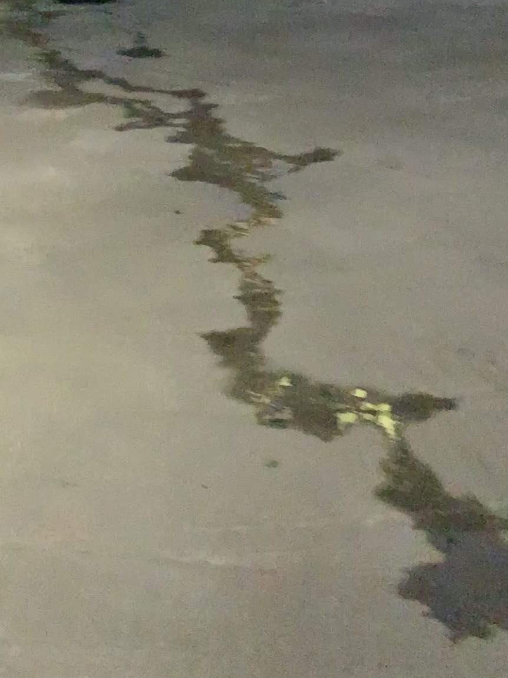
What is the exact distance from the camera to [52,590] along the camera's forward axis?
211cm

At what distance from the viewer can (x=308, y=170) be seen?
193 inches

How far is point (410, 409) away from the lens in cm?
275

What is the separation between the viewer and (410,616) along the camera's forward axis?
2022 mm

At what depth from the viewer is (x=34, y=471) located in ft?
8.25

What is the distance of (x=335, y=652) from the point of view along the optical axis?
6.38 ft

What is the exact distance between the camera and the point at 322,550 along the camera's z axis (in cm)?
221

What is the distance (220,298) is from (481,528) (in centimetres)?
149

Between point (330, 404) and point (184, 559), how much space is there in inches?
30.1

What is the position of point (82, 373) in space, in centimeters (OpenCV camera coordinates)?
(-54, 11, 298)

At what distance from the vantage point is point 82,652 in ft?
6.43

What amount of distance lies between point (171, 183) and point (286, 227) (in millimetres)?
889

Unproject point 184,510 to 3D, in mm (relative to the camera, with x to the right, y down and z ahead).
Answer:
(-169, 416, 2355)

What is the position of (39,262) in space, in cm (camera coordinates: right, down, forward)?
(-87, -31, 380)

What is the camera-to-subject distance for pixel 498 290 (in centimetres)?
347

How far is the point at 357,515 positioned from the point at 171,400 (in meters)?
0.75
